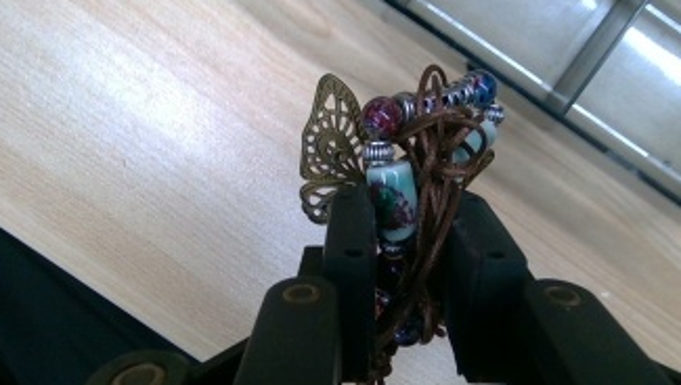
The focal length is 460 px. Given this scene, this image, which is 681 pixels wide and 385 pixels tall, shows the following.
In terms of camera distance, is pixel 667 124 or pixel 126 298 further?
pixel 126 298

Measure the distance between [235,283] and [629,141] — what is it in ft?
0.501

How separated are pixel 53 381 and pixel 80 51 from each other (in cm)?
17.3

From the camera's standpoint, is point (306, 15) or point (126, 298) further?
point (126, 298)

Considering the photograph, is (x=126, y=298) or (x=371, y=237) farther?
(x=126, y=298)

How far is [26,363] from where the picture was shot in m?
0.245

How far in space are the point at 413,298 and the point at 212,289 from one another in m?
0.112

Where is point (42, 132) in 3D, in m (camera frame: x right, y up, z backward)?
(-0.112, 0.022, -0.180)

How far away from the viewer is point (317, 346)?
0.060 metres

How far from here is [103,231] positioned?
18.3 cm

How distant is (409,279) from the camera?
3.58 inches

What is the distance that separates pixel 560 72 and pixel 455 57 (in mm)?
36

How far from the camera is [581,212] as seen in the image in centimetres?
15.7

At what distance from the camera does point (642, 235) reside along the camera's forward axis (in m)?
0.156

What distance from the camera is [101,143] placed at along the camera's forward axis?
0.177 m

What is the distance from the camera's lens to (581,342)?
0.059 metres

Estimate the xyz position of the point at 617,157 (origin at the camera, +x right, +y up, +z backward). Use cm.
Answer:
(9.6, 1.2, -15.2)
